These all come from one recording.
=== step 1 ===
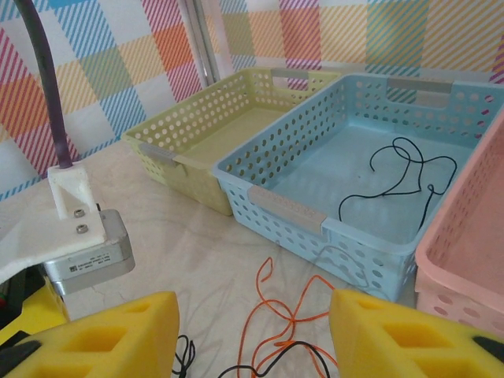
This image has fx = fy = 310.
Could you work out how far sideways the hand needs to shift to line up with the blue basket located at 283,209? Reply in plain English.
27 millimetres to the right, roughly.

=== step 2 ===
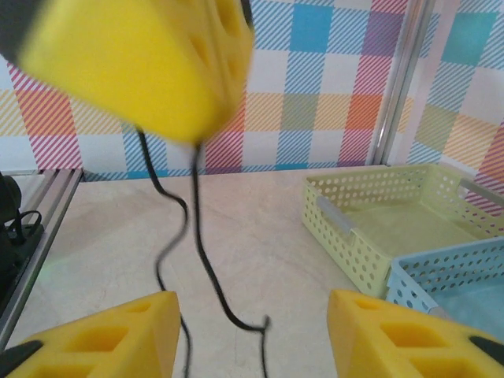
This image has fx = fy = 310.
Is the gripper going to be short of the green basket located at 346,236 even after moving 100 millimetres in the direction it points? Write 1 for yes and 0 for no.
1

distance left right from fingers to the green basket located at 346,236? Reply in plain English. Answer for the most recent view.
Best guess: 122 millimetres to the right.

